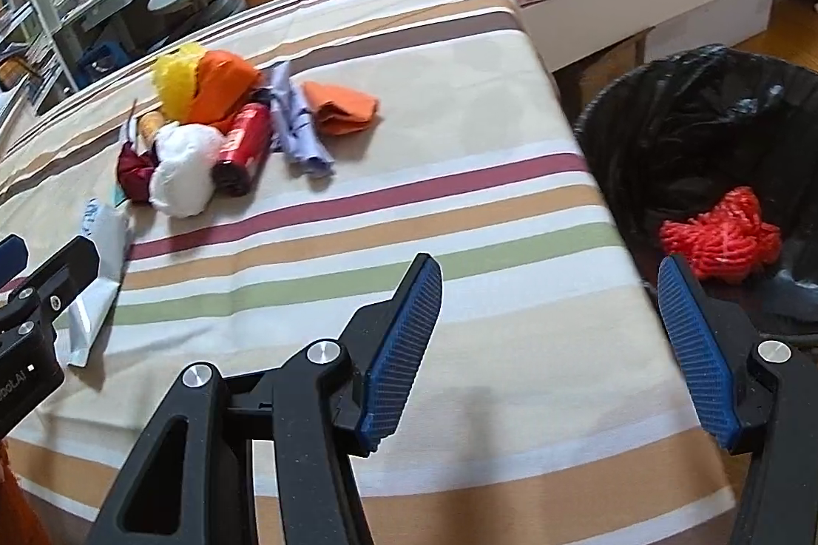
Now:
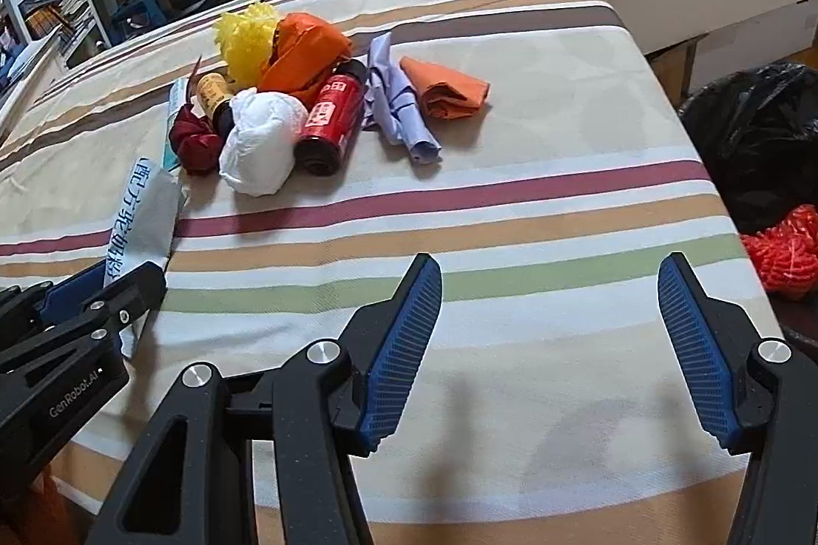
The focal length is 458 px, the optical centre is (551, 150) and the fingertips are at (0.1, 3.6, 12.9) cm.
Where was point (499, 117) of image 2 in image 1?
[388, 129]
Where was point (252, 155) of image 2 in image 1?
[173, 182]
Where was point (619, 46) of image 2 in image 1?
[509, 49]
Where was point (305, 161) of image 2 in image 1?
[222, 184]
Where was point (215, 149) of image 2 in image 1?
[148, 179]
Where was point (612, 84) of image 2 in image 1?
[495, 87]
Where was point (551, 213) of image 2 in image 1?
[425, 213]
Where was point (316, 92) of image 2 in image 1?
[231, 121]
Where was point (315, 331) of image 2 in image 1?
[225, 332]
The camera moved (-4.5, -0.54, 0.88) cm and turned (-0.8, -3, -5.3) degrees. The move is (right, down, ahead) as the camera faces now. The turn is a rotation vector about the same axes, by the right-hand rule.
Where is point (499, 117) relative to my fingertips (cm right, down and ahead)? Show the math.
Same point in image 1: (388, 129)
Lens distortion: too large to triangulate
Depth by eye ≈ 21.7 cm
Right of the camera = (x − centre x) × depth / focal length = (499 − 551) × 21.7 / 458 = -2.5 cm
Down from the camera = (y − centre y) × depth / focal length = (117 − 150) × 21.7 / 458 = -1.6 cm
Offset = (right, down, depth) − fingertips = (-2.5, -1.6, 21.7) − (0.1, 3.6, 12.9) = (-2.6, -5.2, 8.8) cm
Would the fingertips close on that exact spot? no
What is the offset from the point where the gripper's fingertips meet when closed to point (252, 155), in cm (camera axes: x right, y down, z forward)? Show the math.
Same point in image 1: (173, 182)
Lens distortion: too large to triangulate
Depth by eye ≈ 15.8 cm
Right of the camera ≈ -12.2 cm
Down from the camera ≈ 0.2 cm
Offset = (right, down, depth) − fingertips = (-12.2, 0.2, 15.8) − (0.1, 3.6, 12.9) = (-12.3, -3.4, 2.9) cm
Would the fingertips close on that exact spot? no
